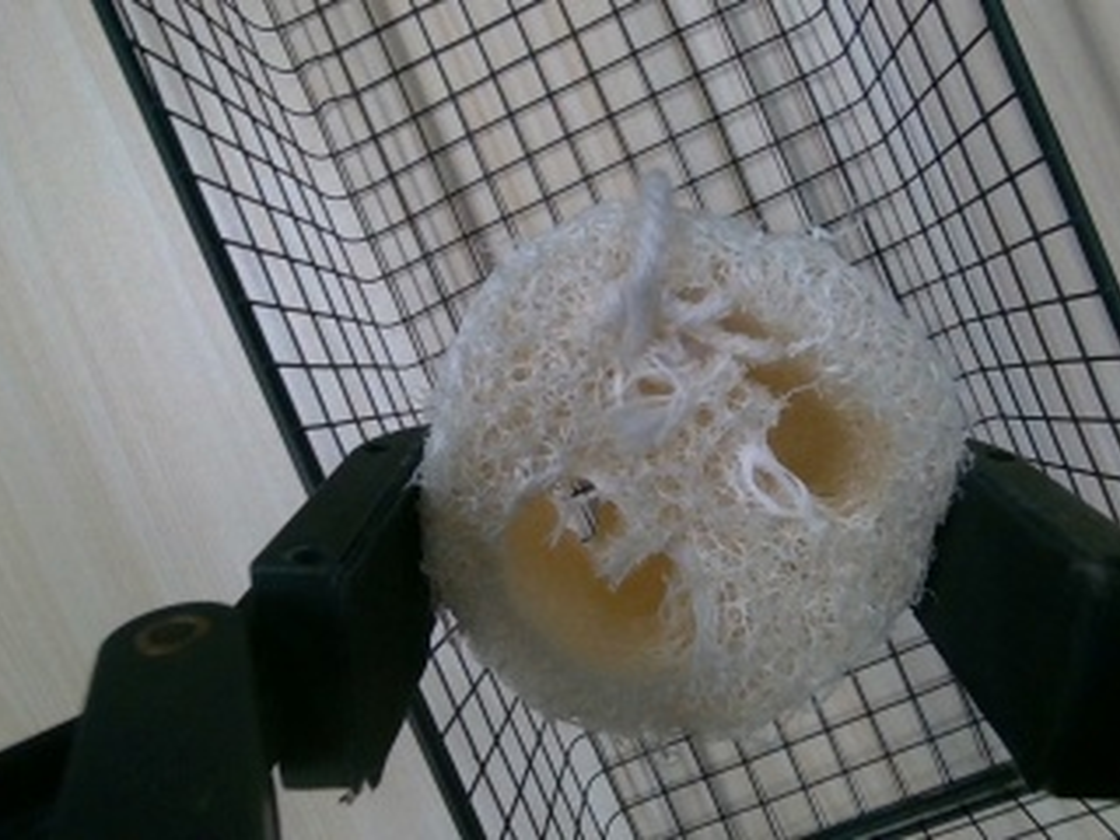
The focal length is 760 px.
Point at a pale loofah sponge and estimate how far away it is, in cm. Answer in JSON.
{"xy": [698, 442], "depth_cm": 7.0}
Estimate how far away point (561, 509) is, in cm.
7.2
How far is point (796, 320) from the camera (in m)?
0.066
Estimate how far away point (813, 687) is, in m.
0.075
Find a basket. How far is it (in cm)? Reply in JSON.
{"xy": [386, 131], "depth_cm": 21.8}
